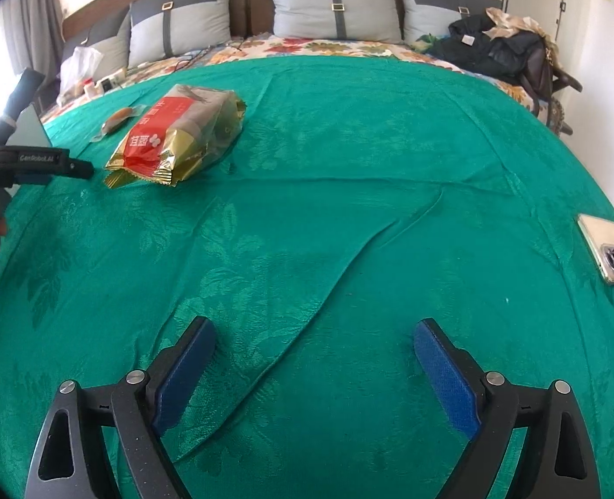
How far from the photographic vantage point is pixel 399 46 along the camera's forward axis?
2.725 feet

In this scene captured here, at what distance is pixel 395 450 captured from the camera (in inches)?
3.20

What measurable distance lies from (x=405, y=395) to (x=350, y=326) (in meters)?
0.040

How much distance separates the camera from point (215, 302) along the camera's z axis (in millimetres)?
124

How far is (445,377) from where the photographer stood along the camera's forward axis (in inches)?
3.00

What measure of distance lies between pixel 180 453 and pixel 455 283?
0.155m

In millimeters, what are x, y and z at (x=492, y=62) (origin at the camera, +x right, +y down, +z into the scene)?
(706, -718, 658)

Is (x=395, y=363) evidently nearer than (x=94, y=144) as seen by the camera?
Yes

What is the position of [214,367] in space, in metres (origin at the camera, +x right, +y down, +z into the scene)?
(-0.041, 0.052, 0.105)

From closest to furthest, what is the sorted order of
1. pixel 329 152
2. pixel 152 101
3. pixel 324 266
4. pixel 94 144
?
1. pixel 324 266
2. pixel 329 152
3. pixel 94 144
4. pixel 152 101

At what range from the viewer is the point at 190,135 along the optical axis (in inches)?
5.77

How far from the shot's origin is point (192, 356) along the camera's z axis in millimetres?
87

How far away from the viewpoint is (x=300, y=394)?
0.323ft

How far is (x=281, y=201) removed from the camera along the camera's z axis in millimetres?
164

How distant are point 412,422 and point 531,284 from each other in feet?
0.359

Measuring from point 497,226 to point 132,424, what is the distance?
0.683 feet

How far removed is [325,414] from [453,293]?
3.34 inches

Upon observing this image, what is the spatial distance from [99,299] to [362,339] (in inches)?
5.88

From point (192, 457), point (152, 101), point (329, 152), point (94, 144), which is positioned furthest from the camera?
point (152, 101)

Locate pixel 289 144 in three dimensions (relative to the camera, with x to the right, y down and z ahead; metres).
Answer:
(-0.014, -0.083, 0.203)

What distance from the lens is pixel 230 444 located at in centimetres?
8.5

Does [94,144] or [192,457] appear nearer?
[192,457]

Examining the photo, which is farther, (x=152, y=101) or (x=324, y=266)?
(x=152, y=101)
